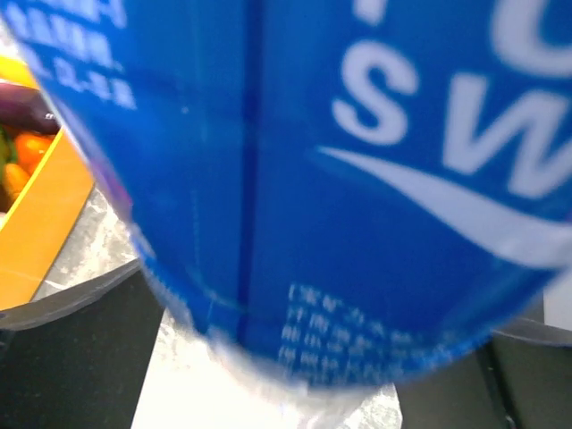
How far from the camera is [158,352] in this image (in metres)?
0.35

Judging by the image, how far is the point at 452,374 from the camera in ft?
0.27

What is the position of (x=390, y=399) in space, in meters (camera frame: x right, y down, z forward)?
(0.109, 0.189, 0.360)

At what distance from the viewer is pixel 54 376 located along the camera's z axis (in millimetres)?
73

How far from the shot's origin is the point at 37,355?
6.8cm

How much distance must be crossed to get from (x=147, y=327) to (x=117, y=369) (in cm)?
2.2

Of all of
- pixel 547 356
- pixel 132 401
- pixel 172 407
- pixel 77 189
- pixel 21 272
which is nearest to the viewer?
pixel 547 356

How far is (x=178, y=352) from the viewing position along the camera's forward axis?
350 mm

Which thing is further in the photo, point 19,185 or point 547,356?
point 19,185

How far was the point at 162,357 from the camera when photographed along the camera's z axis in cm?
34.5

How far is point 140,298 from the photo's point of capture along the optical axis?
116 mm

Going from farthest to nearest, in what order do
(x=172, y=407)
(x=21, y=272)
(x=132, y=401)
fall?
(x=172, y=407) → (x=21, y=272) → (x=132, y=401)

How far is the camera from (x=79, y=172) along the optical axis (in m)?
0.36

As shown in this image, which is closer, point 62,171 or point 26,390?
point 26,390

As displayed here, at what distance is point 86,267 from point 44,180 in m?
0.12

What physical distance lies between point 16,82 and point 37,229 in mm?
154

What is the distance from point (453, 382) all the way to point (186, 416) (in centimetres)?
31.6

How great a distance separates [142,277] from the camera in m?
0.12

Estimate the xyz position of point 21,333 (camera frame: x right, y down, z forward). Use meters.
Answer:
(-0.049, 0.022, 0.064)

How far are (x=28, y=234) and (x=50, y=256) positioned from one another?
63 mm

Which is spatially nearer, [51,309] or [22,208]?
[51,309]

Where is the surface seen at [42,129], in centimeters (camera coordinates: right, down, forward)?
(-22.9, -8.3, 32.6)

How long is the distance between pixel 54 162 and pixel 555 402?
357 millimetres
